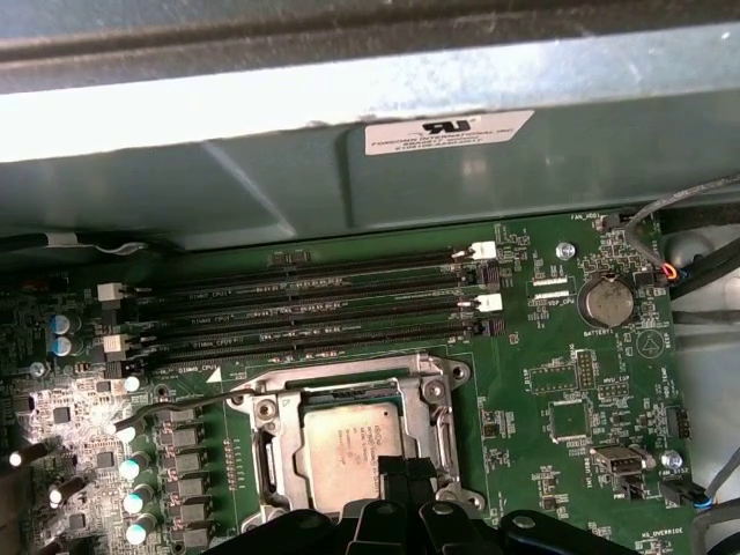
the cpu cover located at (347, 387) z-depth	19.2 cm
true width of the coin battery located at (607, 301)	2.3 cm
